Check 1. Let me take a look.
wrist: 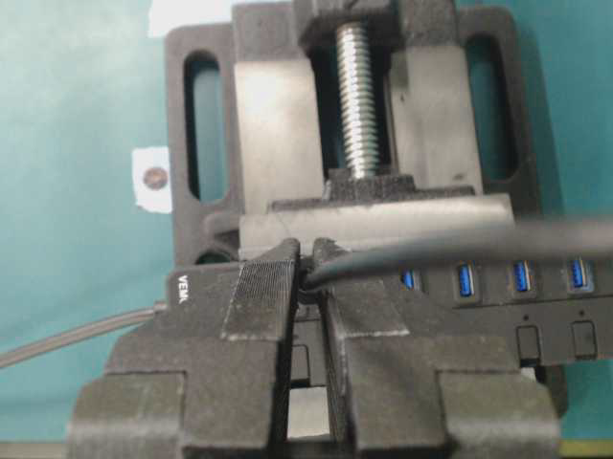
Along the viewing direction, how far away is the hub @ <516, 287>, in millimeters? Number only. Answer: 221
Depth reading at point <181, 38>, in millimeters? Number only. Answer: 281
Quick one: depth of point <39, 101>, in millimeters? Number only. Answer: 281
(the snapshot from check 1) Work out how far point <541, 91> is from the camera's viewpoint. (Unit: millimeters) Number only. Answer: 290
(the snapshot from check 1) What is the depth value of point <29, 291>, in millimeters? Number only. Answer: 270
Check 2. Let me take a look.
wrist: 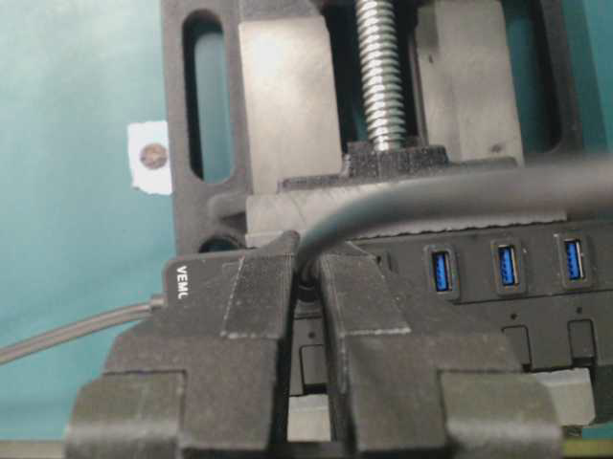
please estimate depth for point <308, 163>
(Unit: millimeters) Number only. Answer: 221
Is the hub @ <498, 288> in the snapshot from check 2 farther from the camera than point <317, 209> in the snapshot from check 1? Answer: no
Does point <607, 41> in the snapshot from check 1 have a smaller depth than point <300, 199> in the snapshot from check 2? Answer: no
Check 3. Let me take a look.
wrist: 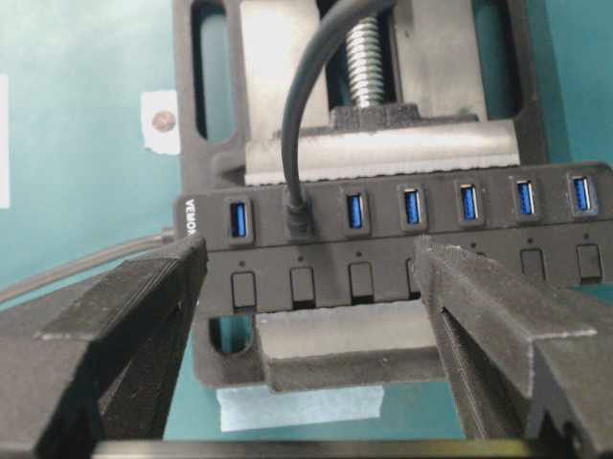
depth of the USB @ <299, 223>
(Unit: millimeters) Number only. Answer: 210
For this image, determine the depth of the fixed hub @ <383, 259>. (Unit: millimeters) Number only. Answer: 220
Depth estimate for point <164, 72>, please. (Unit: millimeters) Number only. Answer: 286
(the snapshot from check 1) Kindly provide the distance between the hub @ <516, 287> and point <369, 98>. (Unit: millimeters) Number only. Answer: 91
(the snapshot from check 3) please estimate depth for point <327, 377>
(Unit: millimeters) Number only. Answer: 223
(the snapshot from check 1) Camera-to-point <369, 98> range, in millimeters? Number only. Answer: 244
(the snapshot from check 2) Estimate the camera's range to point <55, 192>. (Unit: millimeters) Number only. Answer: 248
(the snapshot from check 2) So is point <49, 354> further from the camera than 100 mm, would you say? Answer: yes
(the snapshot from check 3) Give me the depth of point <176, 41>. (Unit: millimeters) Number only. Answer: 282
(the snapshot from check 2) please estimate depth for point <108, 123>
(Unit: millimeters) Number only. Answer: 251
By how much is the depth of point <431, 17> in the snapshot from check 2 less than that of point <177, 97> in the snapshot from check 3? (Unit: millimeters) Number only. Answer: 49
